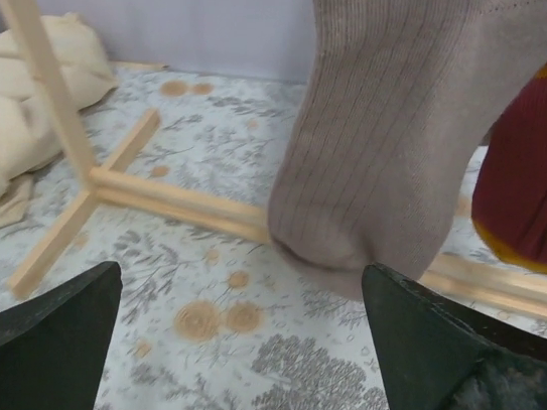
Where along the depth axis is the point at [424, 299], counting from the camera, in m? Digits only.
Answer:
0.109
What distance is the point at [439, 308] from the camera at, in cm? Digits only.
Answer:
10.3
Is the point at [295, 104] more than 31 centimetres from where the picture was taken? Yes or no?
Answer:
yes
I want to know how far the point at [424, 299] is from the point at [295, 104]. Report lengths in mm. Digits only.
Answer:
497
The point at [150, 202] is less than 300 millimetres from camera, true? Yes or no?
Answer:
no
